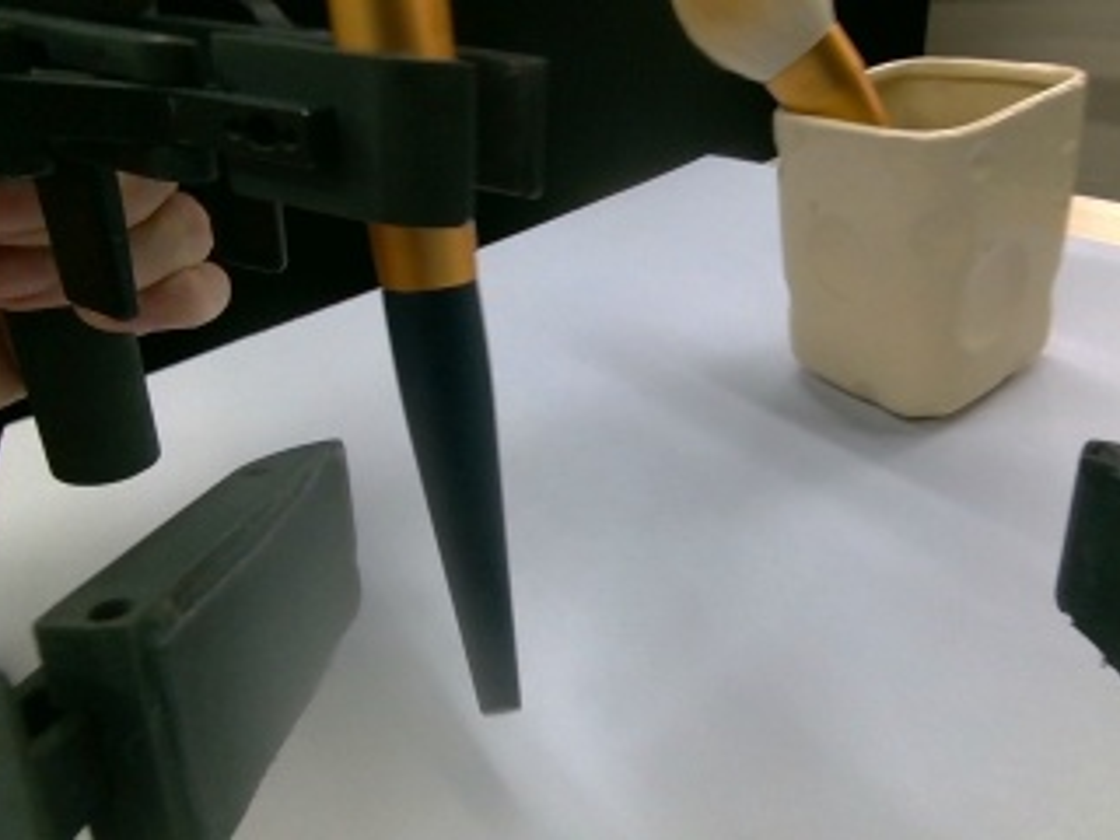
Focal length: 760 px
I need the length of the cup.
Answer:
13.6cm
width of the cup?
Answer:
9.4cm
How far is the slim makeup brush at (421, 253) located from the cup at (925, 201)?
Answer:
16.9cm
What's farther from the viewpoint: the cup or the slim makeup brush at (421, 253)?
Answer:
the cup
